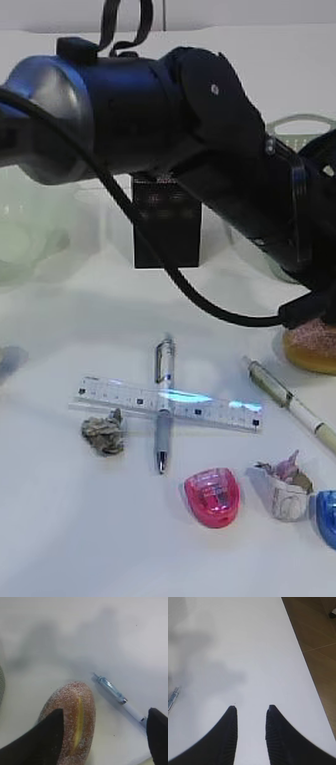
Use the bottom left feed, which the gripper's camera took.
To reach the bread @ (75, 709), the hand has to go left.
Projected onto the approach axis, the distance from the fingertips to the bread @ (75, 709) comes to 5.3 centimeters.
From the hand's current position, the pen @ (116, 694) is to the right.
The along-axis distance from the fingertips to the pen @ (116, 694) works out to 11.2 centimeters.
